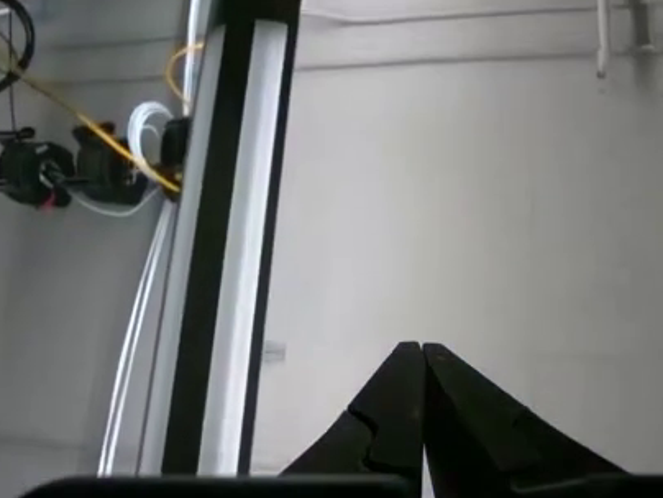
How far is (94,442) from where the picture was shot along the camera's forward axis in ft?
6.052

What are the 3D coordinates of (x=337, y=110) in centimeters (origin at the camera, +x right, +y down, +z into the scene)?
(2.7, -51.7, 203.3)

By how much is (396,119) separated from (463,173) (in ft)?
1.088

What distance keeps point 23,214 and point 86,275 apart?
1.315ft

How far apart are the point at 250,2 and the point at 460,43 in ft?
3.767

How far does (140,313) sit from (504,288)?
1.257 m

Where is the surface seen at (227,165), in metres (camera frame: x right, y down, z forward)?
(-0.186, -0.151, 0.991)

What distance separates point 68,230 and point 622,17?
2.193 m

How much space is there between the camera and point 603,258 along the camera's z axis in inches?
64.19

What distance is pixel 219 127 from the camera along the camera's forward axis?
3.320 feet

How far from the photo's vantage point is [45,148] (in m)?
2.035

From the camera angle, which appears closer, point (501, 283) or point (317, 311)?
point (501, 283)

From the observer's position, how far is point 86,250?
2.059m

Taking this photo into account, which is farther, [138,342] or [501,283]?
[138,342]

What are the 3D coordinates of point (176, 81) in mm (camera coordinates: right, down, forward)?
(-583, -634, 2100)

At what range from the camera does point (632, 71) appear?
1.779 metres

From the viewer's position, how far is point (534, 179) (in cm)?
176.2

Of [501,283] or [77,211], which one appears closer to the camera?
[501,283]

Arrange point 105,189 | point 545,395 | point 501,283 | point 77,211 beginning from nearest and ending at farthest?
point 545,395 → point 501,283 → point 105,189 → point 77,211

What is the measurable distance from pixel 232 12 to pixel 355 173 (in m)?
0.933

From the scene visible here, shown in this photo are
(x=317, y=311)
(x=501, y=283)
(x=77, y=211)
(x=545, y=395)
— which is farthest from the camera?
(x=77, y=211)

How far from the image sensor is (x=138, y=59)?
7.147 ft

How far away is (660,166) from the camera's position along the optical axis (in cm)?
166.4
